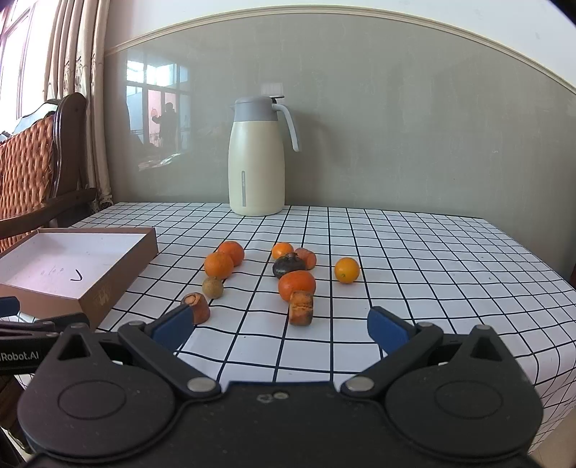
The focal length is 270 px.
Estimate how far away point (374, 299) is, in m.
0.309
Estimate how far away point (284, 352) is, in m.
0.233
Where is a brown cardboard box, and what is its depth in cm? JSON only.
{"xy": [85, 259], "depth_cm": 38.6}
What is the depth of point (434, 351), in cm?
7.5
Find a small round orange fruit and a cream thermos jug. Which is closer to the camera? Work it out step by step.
Small round orange fruit: at (346, 270), depth ≈ 33.2 cm
Cream thermos jug: at (256, 181), depth ≈ 56.9 cm
Depths: 33.2 < 56.9
Answer: small round orange fruit
